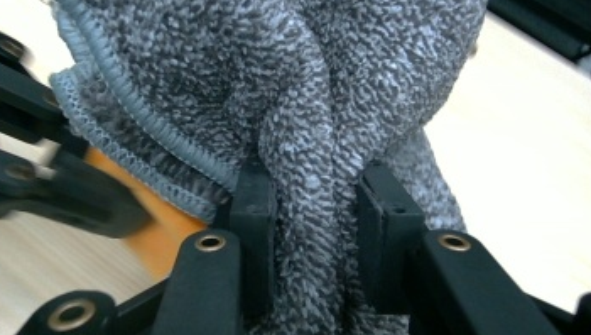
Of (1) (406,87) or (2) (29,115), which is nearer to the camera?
(1) (406,87)

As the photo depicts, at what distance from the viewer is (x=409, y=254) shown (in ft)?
0.238

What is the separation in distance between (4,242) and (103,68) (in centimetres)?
16.1

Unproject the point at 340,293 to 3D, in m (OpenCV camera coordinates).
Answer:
(0.010, 0.027, 0.080)

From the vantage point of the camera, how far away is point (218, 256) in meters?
0.064

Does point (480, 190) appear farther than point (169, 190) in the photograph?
Yes

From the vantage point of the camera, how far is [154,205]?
97mm

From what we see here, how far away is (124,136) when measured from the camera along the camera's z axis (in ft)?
0.277

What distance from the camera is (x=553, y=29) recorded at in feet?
3.738

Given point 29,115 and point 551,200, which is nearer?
point 29,115

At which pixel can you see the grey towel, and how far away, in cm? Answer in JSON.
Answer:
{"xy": [276, 66], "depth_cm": 7.8}

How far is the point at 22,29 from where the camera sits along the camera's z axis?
241 millimetres

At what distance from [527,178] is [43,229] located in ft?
1.159

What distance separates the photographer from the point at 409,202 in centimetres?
7.5

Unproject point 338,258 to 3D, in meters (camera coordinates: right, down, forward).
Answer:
(0.009, 0.020, 0.081)

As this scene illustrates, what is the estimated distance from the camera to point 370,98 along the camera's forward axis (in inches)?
3.35

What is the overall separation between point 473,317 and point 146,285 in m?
0.177

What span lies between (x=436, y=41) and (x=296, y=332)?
7.0 cm
